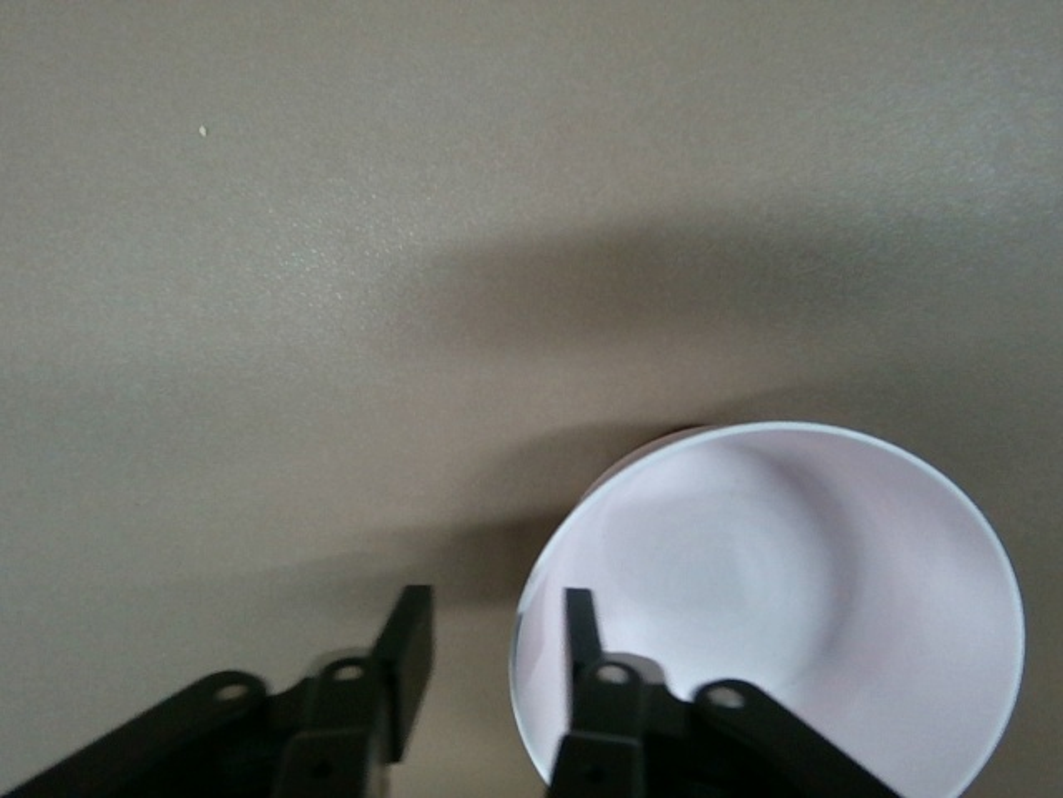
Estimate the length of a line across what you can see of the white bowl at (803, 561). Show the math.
Actual size ≈ 11.7 cm
Opposite edges: (524, 591), (1022, 619)
Size in pixels = √((1022 − 524)² + (619 − 591)²) = 499 px
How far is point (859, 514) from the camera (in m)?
0.179
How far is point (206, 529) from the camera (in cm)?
18.5
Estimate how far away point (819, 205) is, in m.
0.169
